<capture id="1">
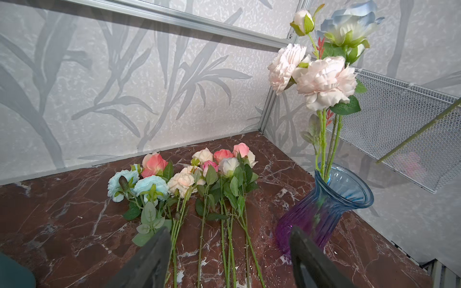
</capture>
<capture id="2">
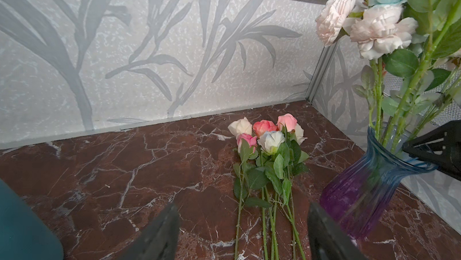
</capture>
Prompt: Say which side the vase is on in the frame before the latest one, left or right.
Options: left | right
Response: right

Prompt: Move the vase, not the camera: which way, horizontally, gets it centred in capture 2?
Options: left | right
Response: left

